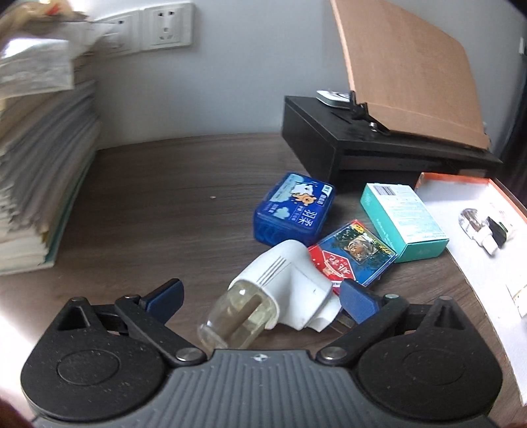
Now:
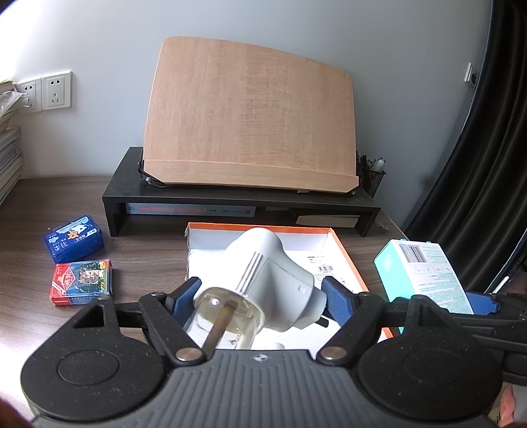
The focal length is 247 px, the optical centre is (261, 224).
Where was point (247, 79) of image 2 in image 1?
[412, 39]
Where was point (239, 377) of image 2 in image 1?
on the gripper
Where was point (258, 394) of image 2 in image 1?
on the gripper
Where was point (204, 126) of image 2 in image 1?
[400, 78]
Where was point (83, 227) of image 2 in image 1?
[308, 187]
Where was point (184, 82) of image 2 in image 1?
[370, 30]
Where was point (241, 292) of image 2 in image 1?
moved
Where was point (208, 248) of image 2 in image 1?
[427, 200]
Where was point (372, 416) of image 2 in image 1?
on the gripper
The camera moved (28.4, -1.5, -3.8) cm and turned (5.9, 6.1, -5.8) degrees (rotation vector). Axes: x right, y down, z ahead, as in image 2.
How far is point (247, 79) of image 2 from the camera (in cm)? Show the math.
Same point in image 1: (412, 39)
Lens distortion: too large to triangulate
Estimated depth ≈ 36.7 cm
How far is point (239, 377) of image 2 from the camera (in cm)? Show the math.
Same point in image 1: it moves with the camera, so can't triangulate
Estimated depth ≈ 5.2 cm
